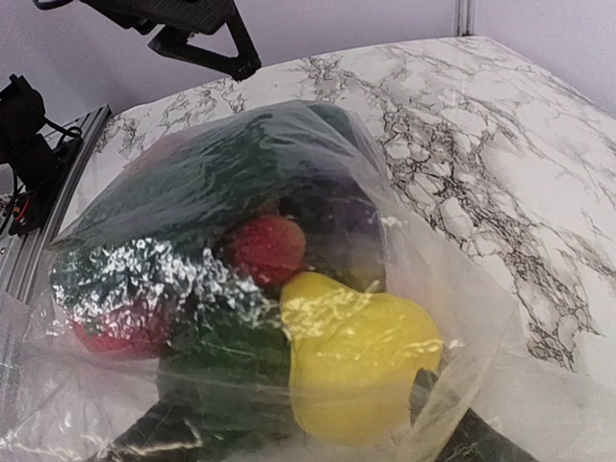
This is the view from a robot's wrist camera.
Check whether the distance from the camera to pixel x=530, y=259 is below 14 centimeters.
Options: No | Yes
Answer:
No
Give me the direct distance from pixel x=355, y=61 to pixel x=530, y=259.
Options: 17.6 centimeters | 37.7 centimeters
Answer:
37.7 centimeters
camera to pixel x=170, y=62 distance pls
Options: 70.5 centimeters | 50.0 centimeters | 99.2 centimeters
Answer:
50.0 centimeters
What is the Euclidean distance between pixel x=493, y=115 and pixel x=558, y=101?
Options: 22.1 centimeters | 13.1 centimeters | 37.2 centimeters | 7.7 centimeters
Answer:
13.1 centimeters
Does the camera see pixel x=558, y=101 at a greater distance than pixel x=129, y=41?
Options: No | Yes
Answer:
No
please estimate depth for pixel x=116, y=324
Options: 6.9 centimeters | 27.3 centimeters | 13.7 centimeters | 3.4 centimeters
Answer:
13.7 centimeters
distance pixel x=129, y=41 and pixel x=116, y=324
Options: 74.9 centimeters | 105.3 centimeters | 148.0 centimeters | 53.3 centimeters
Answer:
53.3 centimeters
